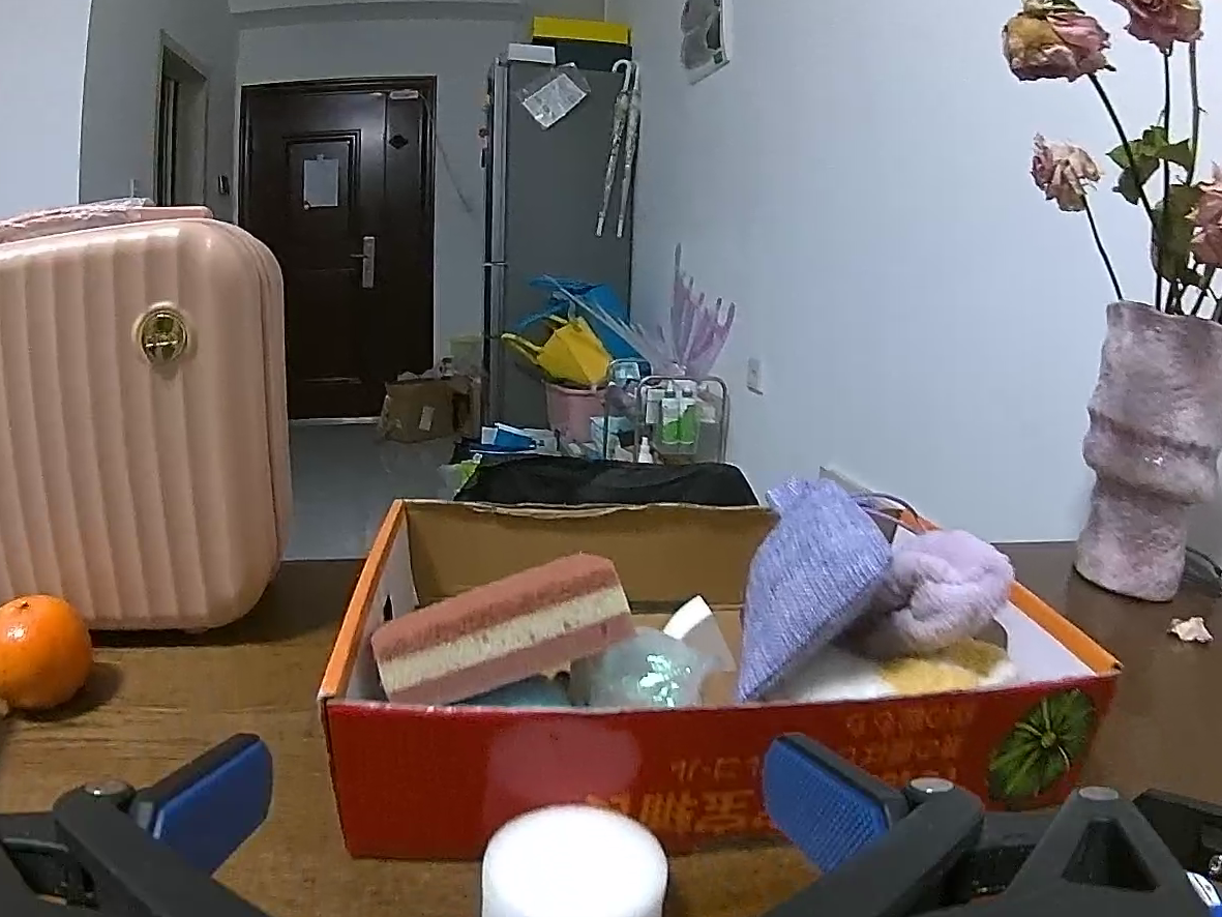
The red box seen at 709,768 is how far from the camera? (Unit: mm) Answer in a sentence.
Relative to the camera, the red box seen at 709,768 sits at a depth of 253 millimetres.

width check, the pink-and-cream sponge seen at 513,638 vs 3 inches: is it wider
no

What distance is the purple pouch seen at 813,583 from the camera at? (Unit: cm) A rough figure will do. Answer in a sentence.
From the lens, the purple pouch seen at 813,583 is about 29 centimetres away.

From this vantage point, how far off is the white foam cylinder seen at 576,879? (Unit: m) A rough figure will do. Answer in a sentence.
Looking through the camera, the white foam cylinder seen at 576,879 is about 0.22 metres away.

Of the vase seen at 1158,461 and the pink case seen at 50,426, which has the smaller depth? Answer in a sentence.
Between the vase seen at 1158,461 and the pink case seen at 50,426, the lens is nearest to the pink case.

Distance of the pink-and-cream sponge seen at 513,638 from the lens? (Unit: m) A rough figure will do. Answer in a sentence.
Relative to the camera, the pink-and-cream sponge seen at 513,638 sits at a depth of 0.29 metres.

